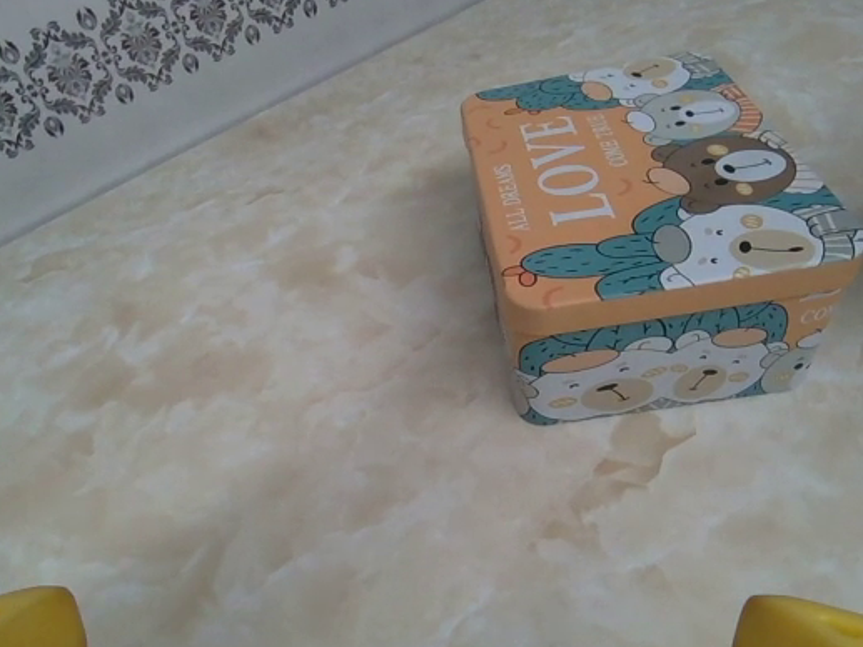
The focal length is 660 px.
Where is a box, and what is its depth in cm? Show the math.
Location: (673, 257)
Endpoints: (490, 263), (839, 203)
Apparent span = sqrt((839 - 490)^2 + (263 - 203)^2) = 354 px
Actual span ≈ 13.0 cm
Distance = focal length * actual span / apparent span = 660 * 13.0 / 354 = 24.2 cm
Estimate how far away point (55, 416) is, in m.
0.35
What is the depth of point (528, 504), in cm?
26.5
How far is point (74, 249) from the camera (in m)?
0.46
